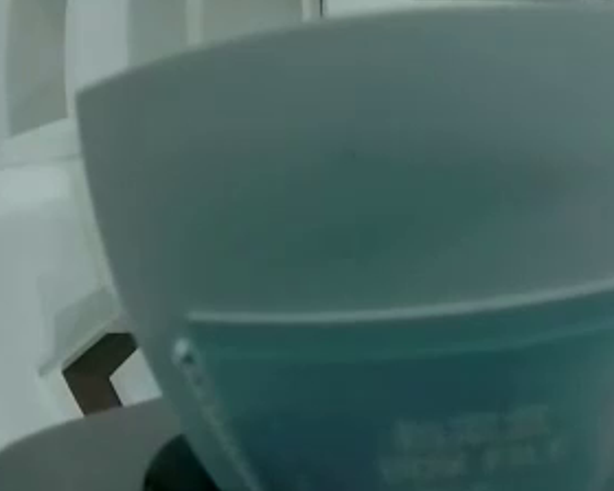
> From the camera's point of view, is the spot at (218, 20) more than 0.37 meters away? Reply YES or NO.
YES.
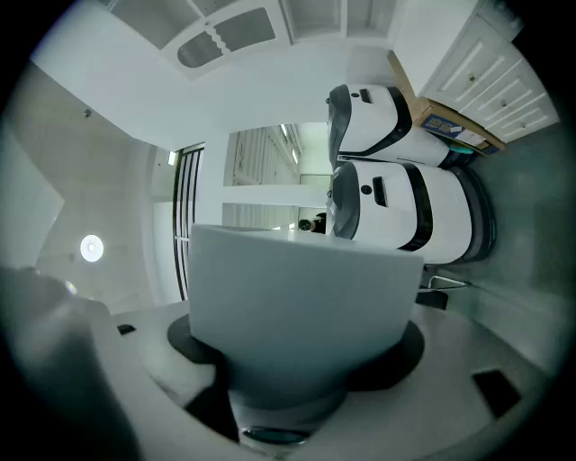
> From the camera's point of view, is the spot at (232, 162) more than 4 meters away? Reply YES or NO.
NO.
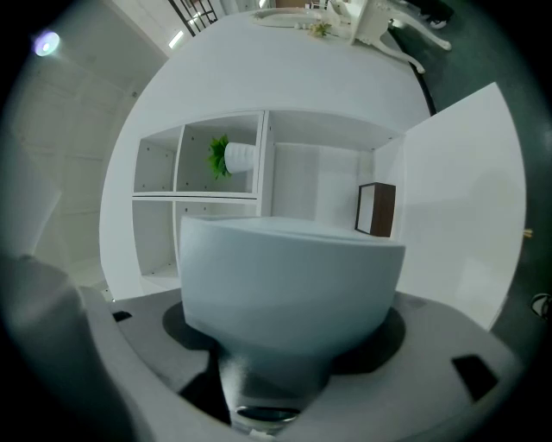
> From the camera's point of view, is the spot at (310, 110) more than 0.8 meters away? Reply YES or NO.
NO.
